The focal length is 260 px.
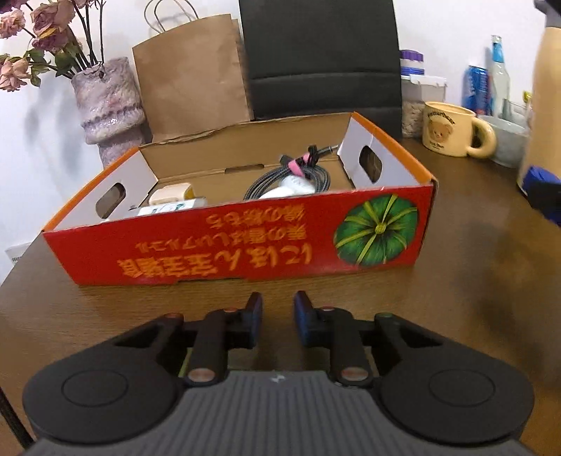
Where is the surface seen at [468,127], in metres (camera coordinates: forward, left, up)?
(0.318, -0.307, 0.173)

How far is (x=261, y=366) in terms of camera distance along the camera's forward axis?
0.140m

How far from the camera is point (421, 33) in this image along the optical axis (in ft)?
1.251

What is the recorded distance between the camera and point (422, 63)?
348 mm

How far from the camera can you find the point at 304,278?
0.190 meters

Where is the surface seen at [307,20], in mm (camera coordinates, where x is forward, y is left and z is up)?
(305, -44, 330)

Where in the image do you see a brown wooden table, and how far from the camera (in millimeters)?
(473, 280), 161 millimeters

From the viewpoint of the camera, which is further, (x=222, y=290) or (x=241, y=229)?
(x=222, y=290)

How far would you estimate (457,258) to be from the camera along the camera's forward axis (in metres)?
0.182

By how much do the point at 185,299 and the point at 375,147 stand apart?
0.224 meters

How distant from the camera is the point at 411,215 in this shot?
155mm

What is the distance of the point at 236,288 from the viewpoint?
0.624ft

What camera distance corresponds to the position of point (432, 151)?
375mm

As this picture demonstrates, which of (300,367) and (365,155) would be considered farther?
(365,155)

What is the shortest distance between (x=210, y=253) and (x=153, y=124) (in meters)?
0.408

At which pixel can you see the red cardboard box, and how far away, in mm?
(245, 245), 171 mm

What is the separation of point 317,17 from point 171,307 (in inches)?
17.06

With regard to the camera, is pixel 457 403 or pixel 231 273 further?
pixel 231 273

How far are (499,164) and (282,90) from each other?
39.1cm
